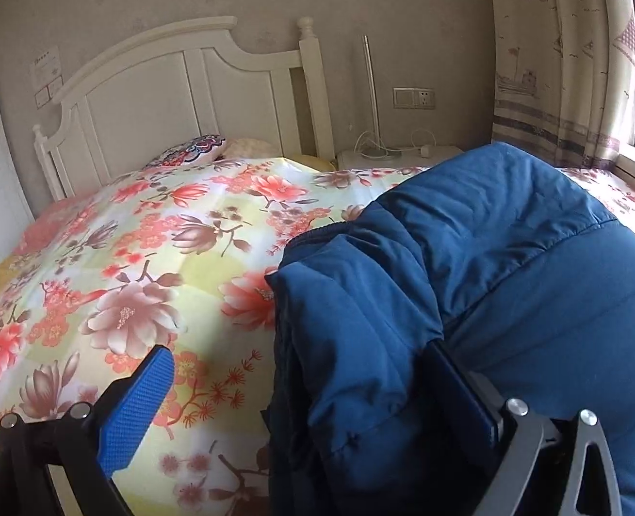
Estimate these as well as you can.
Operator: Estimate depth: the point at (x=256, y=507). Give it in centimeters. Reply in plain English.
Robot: The point at (x=256, y=507) appears at a camera distance of 11 centimeters.
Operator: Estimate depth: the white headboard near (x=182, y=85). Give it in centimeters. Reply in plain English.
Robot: The white headboard near (x=182, y=85) appears at a camera distance of 96 centimeters.
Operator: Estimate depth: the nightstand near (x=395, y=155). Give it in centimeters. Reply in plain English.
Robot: The nightstand near (x=395, y=155) appears at a camera distance of 102 centimeters.
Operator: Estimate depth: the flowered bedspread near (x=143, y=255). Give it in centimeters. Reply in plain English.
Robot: The flowered bedspread near (x=143, y=255) appears at a camera distance of 25 centimeters.
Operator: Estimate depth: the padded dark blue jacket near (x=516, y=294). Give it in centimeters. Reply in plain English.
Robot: The padded dark blue jacket near (x=516, y=294) appears at a camera distance of 12 centimeters.
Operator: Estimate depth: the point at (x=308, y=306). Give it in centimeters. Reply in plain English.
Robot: The point at (x=308, y=306) appears at a camera distance of 11 centimeters.
